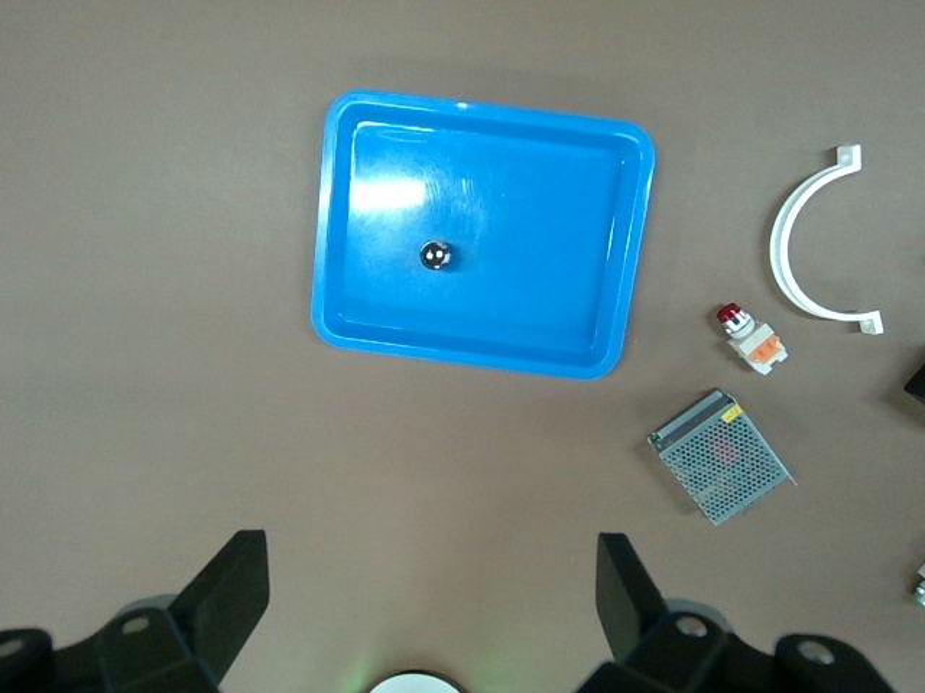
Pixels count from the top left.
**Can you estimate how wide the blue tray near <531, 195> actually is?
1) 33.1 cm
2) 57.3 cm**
1)

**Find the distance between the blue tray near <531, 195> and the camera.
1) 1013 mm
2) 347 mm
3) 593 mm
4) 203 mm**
3)

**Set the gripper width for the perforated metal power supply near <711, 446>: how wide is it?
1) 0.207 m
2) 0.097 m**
2)

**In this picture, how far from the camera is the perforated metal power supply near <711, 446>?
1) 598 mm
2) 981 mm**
1)

